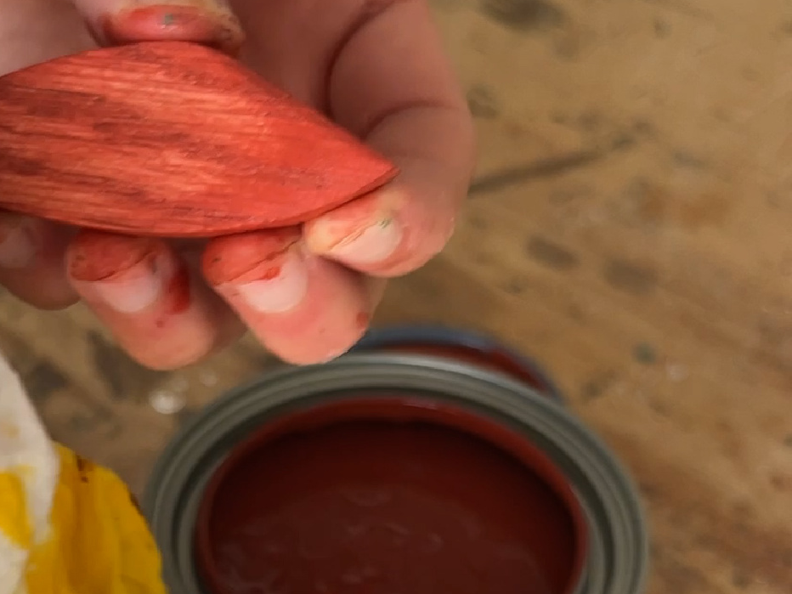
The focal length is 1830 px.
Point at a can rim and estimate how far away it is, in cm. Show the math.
Pixel: (432, 382)
Endpoints: (143, 500), (645, 561)
Apparent size = sqrt((645 - 143)^2 + (561 - 500)^2) = 506 px
Real size ≈ 11.1 cm
Depth = focal length * real size / apparent size = 1830 * 11.1 / 506 = 40.1 cm
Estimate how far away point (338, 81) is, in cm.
42.8
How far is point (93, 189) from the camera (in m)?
0.318
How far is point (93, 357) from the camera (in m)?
0.548
